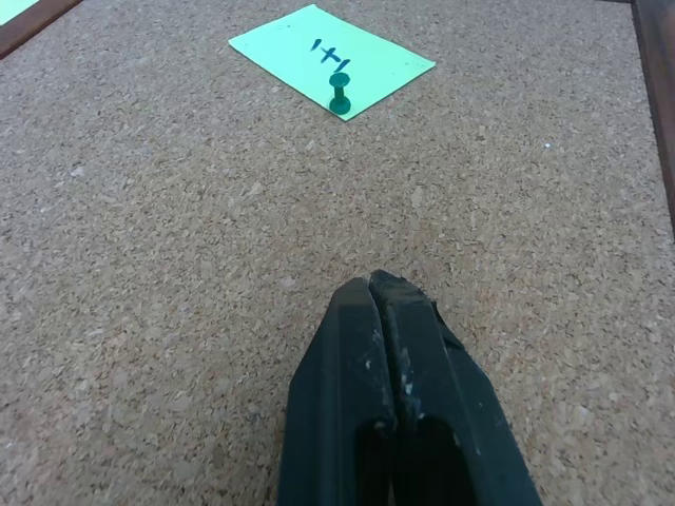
<question>From this vantage point, how far off is the surface at (466, 221), in m? Format: JSON</question>
<answer>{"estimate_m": 0.117}</answer>
<question>In this picture, how far from the camera is the surface at (533, 94), in m? Format: JSON</question>
<answer>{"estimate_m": 0.148}</answer>
<question>What's the distance between the surface at (235, 92) and the surface at (533, 94), in m? Format: JSON</question>
<answer>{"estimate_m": 0.110}</answer>
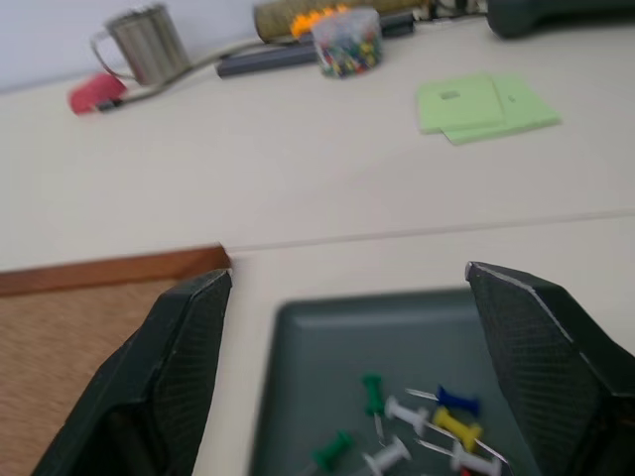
<question>From this vantage point, how far off is the surface at (222, 253), in m? Format: JSON</question>
<answer>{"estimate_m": 0.195}</answer>
<question>In this picture, how far from the camera is the surface at (16, 322), in m? Format: JSON</question>
<answer>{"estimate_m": 0.190}</answer>
<question>What's the distance between the surface at (384, 442) and the surface at (575, 313), in m? Format: JSON</question>
<answer>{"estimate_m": 0.082}</answer>
